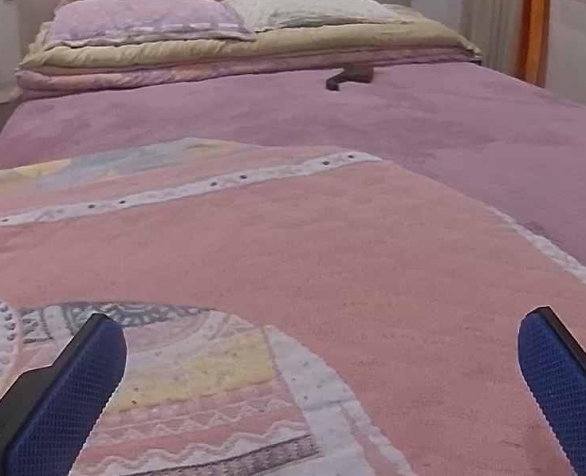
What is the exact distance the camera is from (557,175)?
84.7 cm

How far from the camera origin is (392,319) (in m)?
0.243

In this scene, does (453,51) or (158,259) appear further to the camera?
(453,51)

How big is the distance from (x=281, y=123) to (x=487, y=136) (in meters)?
0.473

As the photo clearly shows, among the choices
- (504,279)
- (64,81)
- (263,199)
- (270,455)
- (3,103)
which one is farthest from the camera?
(3,103)

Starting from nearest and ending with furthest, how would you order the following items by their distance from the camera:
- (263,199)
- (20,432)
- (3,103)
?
(20,432), (263,199), (3,103)

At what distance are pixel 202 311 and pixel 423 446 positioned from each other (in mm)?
128

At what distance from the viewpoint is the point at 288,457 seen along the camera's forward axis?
179 millimetres

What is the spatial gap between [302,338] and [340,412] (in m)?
0.047

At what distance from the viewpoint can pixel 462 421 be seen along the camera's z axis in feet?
0.617

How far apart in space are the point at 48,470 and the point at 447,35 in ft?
6.611

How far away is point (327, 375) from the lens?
0.702 ft

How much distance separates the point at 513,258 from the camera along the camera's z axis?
0.921 feet

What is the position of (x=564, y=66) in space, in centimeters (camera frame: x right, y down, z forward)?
(133.3, -81.5, 203.2)

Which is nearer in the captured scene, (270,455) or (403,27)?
(270,455)

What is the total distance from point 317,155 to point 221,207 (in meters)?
0.105

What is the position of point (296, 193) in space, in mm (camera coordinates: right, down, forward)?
(3, -32, 348)

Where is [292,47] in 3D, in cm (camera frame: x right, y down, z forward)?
(-0.7, -64.0, 156.8)

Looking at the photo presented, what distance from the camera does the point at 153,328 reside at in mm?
237

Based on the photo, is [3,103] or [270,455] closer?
[270,455]

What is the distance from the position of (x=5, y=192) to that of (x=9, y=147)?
2.581ft

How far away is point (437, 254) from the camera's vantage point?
0.287 meters

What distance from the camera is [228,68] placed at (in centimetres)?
151.7
